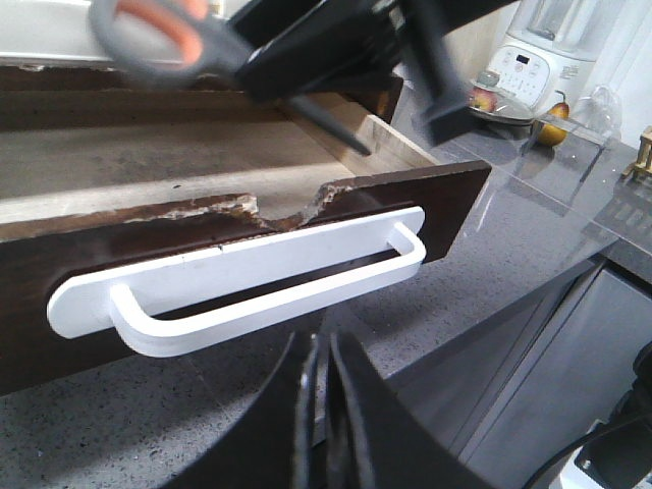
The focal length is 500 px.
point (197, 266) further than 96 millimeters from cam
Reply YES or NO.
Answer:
YES
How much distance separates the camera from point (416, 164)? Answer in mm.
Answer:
roughly 365 millimeters
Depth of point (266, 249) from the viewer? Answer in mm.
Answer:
roughly 231 millimeters
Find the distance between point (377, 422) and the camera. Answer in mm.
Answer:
roughly 77 millimeters
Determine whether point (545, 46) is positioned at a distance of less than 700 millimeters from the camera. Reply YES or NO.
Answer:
NO
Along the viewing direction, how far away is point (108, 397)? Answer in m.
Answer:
roughly 0.326 meters
